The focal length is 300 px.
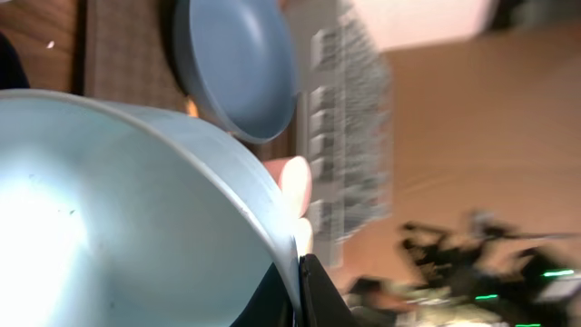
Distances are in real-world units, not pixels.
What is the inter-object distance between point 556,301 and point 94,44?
58.6 cm

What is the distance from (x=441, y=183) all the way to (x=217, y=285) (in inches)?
39.71

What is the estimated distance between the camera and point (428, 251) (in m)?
0.41

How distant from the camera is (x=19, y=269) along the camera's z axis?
10.3cm

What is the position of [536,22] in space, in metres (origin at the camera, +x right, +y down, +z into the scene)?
(0.742, -0.431, 0.888)

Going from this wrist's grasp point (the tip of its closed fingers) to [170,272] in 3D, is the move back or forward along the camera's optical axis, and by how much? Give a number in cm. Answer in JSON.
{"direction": "forward", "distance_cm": 3.6}

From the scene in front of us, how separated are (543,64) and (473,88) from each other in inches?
7.48

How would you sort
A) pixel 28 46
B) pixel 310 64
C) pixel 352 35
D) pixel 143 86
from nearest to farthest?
pixel 28 46 < pixel 143 86 < pixel 310 64 < pixel 352 35

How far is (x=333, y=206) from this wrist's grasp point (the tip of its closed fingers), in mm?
397

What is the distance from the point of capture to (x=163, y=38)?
28.7 cm

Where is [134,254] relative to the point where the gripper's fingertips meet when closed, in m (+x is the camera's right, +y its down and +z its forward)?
(-0.069, 0.006, 0.034)

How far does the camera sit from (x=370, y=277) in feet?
3.53

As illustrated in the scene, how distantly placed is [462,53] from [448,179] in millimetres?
418

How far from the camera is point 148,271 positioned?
13.2cm

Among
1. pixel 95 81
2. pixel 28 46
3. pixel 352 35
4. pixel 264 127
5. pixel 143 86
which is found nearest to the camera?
pixel 28 46

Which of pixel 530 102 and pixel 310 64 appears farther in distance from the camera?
pixel 530 102

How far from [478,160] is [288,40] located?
2.687 ft

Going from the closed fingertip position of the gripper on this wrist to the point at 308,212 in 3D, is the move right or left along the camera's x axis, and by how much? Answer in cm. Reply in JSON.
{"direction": "right", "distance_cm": 2.7}

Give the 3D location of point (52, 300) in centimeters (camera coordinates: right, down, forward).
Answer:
(-9.0, 5.1, 10.9)

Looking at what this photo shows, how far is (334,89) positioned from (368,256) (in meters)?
0.78

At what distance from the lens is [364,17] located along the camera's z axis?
84.0 cm

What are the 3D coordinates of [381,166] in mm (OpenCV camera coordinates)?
(275, 8, 913)

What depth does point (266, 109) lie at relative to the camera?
0.41 meters

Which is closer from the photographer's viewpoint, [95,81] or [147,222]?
[147,222]

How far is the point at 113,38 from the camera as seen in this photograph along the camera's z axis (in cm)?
24.2

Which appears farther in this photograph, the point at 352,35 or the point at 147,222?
the point at 352,35

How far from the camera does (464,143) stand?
95.7 centimetres
